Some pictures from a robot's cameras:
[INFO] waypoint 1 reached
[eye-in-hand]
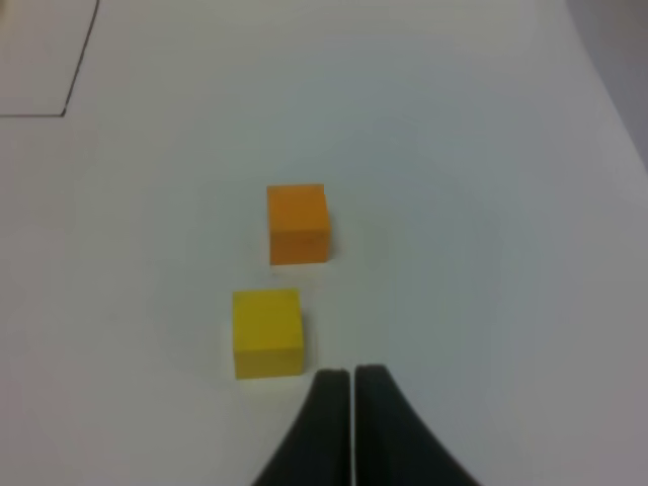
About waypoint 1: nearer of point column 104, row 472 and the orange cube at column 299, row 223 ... Point column 104, row 472
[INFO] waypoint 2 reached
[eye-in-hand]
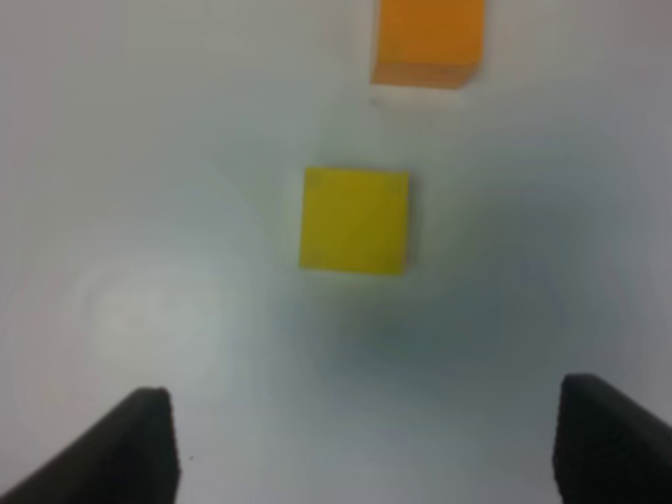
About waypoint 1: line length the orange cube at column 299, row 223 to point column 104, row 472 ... 18.6 centimetres
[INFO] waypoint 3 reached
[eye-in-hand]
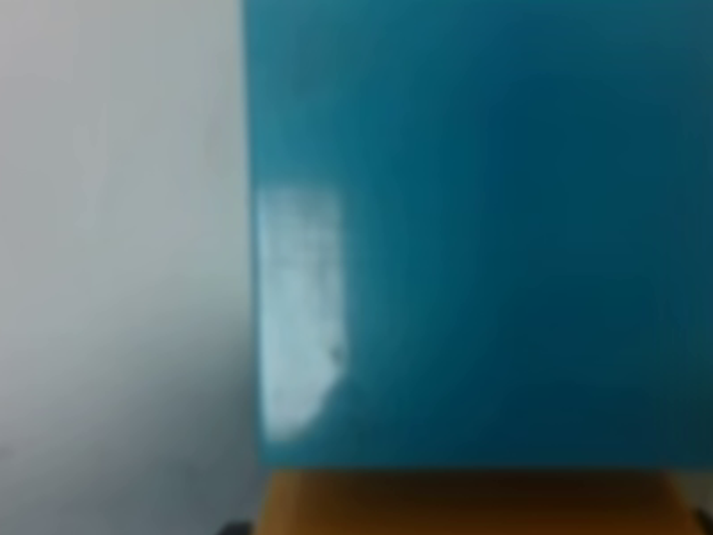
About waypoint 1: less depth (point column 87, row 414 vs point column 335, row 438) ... Point column 335, row 438
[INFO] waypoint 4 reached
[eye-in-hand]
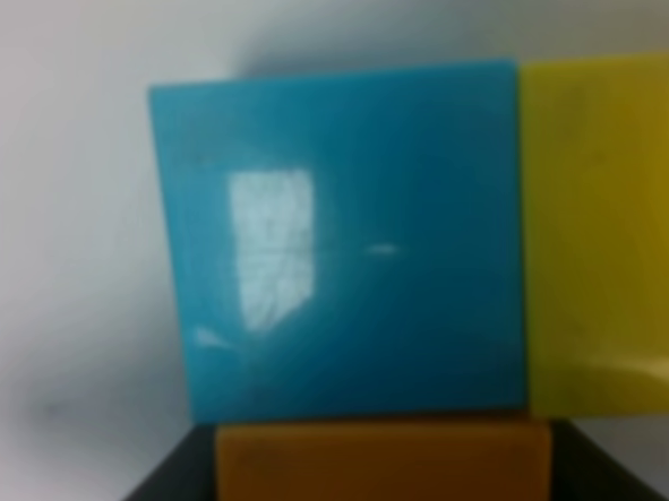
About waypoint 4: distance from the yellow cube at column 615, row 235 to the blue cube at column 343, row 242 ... 3.3 centimetres
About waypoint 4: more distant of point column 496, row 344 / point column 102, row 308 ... Point column 102, row 308
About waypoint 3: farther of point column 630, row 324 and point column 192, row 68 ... Point column 192, row 68
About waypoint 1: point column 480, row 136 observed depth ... 54.3 centimetres
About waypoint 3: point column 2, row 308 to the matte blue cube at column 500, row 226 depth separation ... 4.8 centimetres
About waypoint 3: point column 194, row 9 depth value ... 13.4 centimetres
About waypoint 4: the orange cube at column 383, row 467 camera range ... 8.9 centimetres
